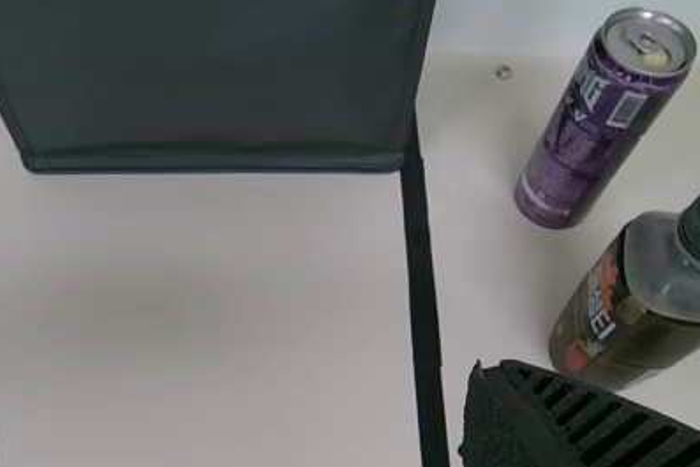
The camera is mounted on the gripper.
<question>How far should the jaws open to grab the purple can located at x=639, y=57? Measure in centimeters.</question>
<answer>It's about 5.4 centimeters across.</answer>
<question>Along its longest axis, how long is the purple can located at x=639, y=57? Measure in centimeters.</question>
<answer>About 15.6 centimeters.</answer>
